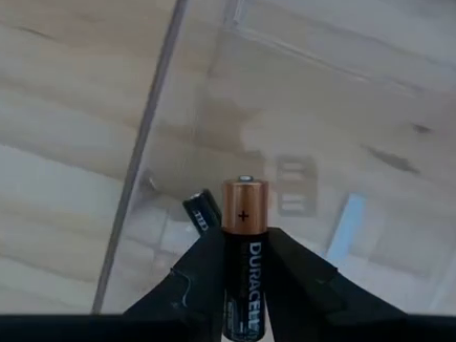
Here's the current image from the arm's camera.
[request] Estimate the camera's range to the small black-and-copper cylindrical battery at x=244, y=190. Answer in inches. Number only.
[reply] 3.8
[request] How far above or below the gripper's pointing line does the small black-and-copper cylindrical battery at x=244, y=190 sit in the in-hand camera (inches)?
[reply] 0.8 up
